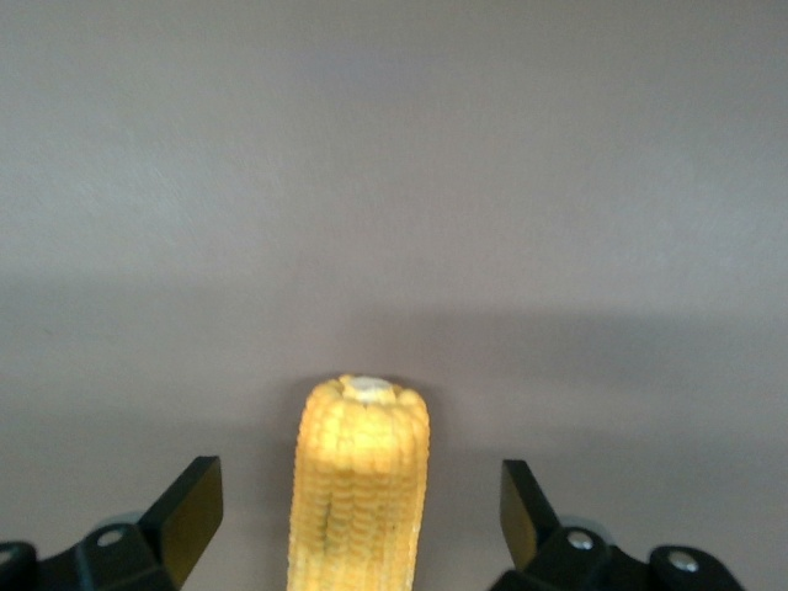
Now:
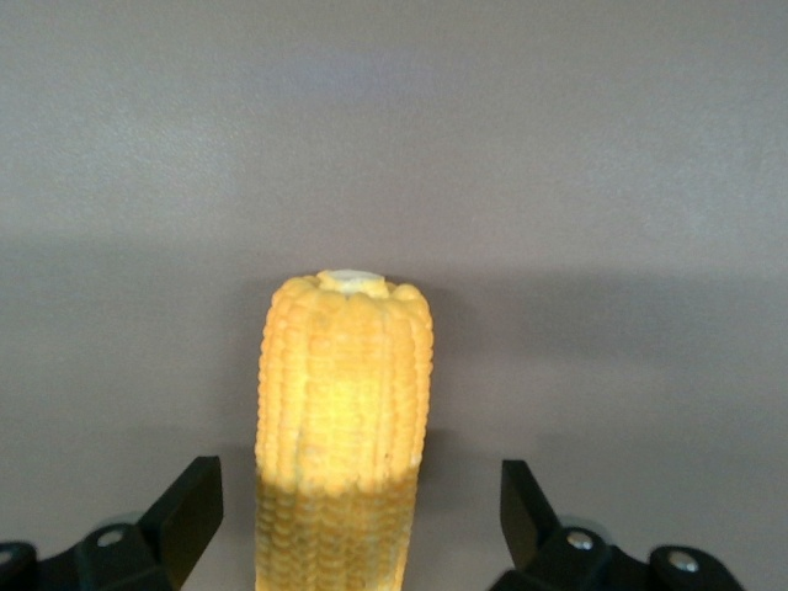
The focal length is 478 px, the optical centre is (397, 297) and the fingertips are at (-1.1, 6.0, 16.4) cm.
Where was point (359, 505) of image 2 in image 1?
[372, 567]
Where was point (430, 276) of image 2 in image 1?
[428, 376]
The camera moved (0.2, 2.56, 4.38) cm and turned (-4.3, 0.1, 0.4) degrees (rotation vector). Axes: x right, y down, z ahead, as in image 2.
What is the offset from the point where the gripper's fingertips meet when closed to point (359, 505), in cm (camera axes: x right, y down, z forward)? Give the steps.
Same point in image 1: (372, 567)
Lens distortion: small
With the camera's turn undone = (372, 567) rotated by (4.3, -0.1, -0.4) degrees = (374, 522)
Shift in y = 522 − 505 = 17 px
Pixels from centre = 522 − 297 = 225 px
Depth = (focal length × move down − pixels from centre × move ahead) / shift = (478 × 2.56 − 225 × 4.38) / 17 = (1223.68 − 985.5) / 17 = 238.18 / 17 = 14.0 cm
Right of the camera = (x − centre x) × depth / focal length = (359 − 397) × 14.0 / 478 = -1.1 cm
Down from the camera = (y − centre y) × depth / focal length = (505 − 297) × 14.0 / 478 = 6.1 cm
From the fingertips = (right, down, depth) − fingertips = (-1.1, 6.1, 14.0) − (-1.1, 6.0, 16.4) = (0.0, 0.1, -2.4) cm
Between the fingers? maybe
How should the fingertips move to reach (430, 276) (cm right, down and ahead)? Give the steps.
Same point in image 1: (428, 376)
Lens distortion: small
With the camera's turn undone = (428, 376) rotated by (4.3, -0.1, -0.4) degrees = (427, 339)
Shift in y = 339 − 276 = 63 px
Pixels from centre = 339 − 297 = 42 px
Depth = (focal length × move down − pixels from centre × move ahead) / shift = (478 × 2.56 − 42 × 4.38) / 63 = (1223.68 − 183.96) / 63 = 1039.72 / 63 = 16.5 cm
Right of the camera = (x − centre x) × depth / focal length = (430 − 397) × 16.5 / 478 = 1.1 cm
Down from the camera = (y − centre y) × depth / focal length = (276 − 297) × 16.5 / 478 = -0.7 cm
From the fingertips = (right, down, depth) − fingertips = (1.1, -0.7, 16.5) − (-1.1, 6.0, 16.4) = (2.2, -6.7, 0.1) cm
Between the fingers? no
